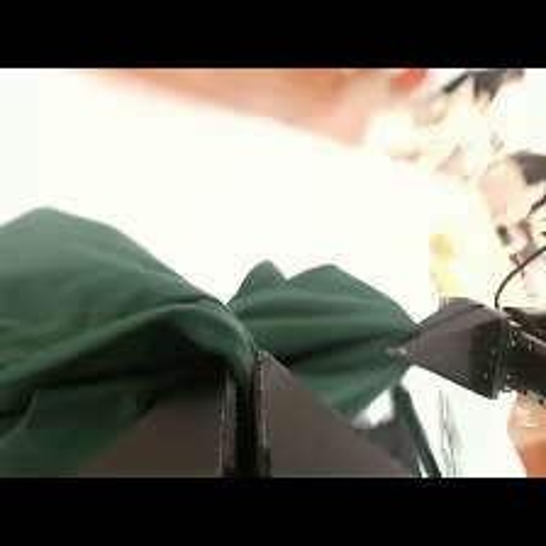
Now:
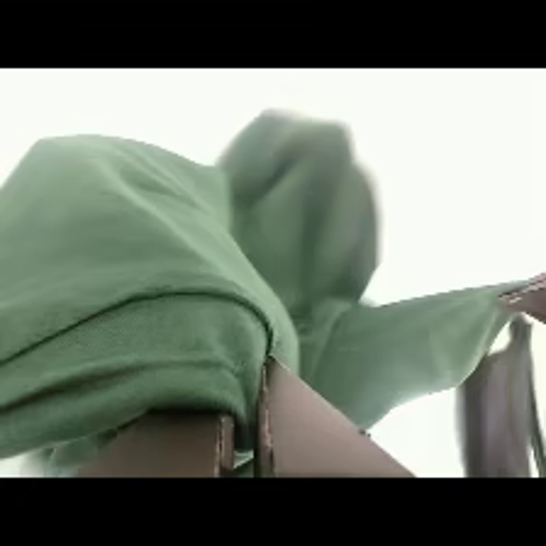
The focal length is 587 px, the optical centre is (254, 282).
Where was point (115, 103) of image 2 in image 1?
out of view
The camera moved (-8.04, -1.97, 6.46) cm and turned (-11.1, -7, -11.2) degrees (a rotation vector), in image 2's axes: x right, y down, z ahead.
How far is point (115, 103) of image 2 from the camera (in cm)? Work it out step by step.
In image 1: out of view, so can't triangulate
Estimated depth ≈ 41.8 cm
